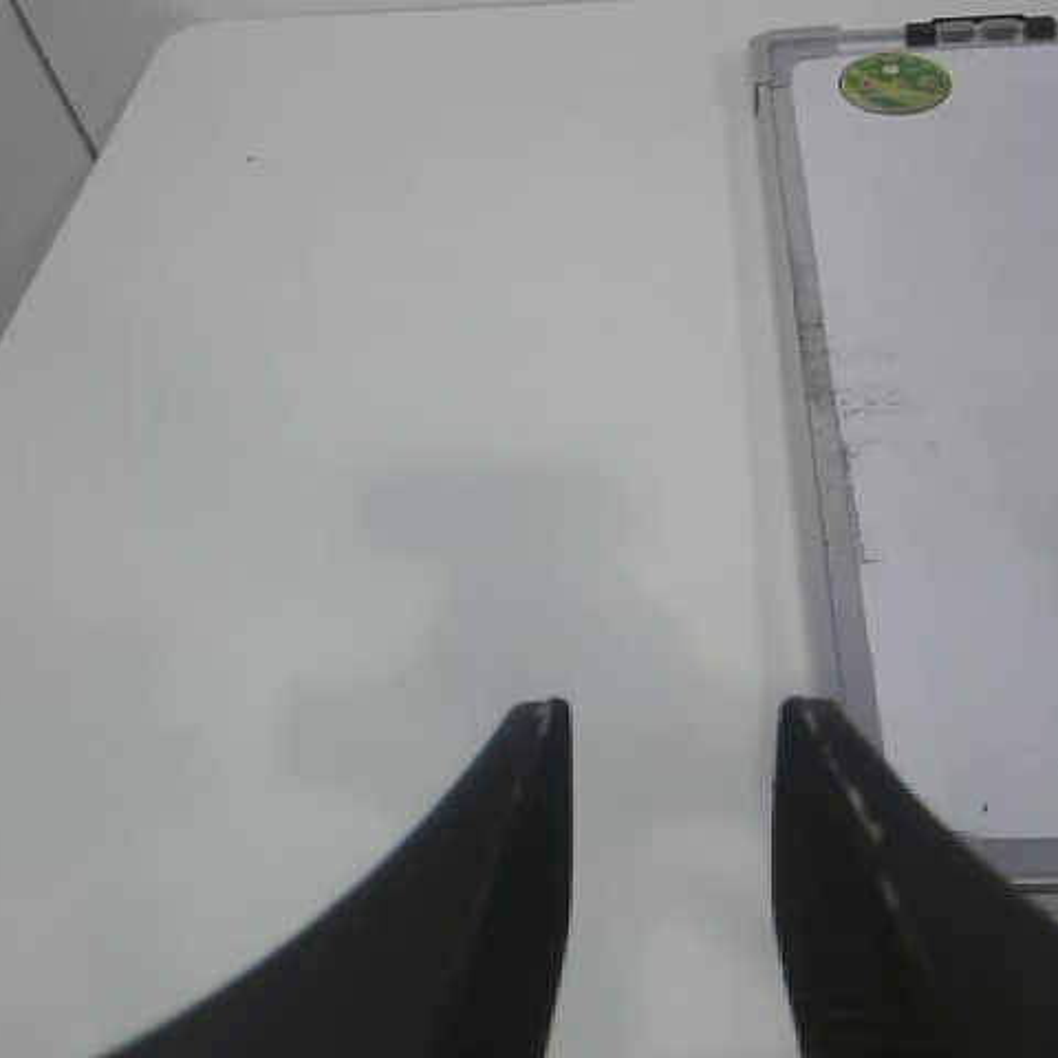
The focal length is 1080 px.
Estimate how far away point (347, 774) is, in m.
0.34
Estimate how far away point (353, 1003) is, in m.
0.07
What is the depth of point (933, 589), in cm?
36.9
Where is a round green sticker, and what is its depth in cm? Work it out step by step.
Location: (895, 82)
Edges: (840, 83), (951, 83)
Size in the image = 951 - 840 = 111 px
True size ≈ 5.5 cm
Depth = focal length × true size / size in the image = 1080 × 5.5 / 111 = 53.5 cm
